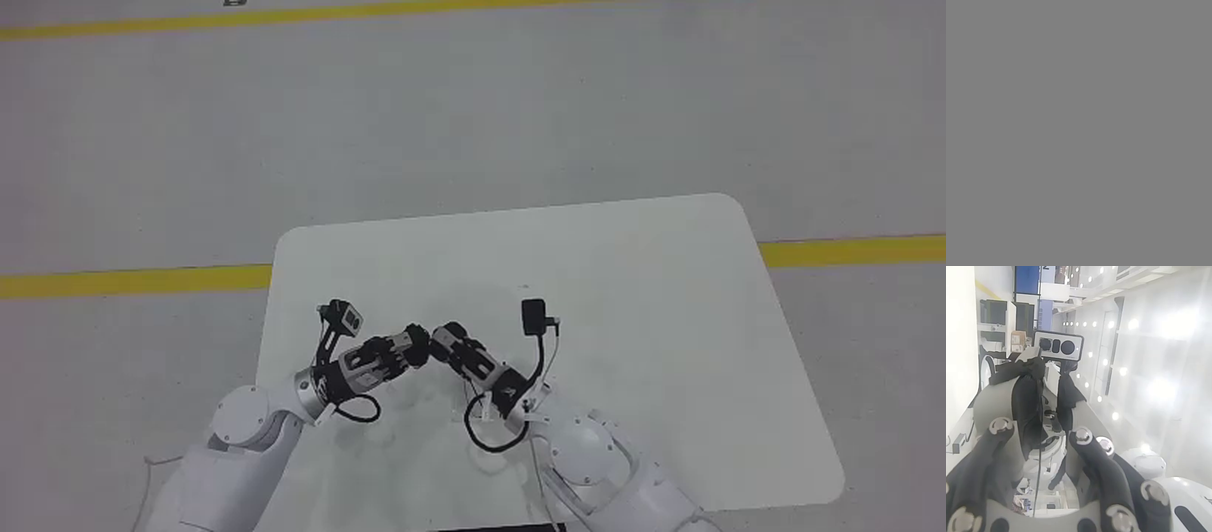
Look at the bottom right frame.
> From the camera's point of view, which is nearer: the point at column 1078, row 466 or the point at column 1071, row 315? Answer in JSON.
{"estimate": "point at column 1078, row 466"}
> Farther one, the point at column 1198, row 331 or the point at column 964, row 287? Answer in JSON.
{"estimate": "point at column 1198, row 331"}
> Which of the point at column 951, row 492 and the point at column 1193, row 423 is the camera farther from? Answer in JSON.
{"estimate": "point at column 1193, row 423"}
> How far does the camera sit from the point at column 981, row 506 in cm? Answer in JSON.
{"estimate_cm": 6.3}
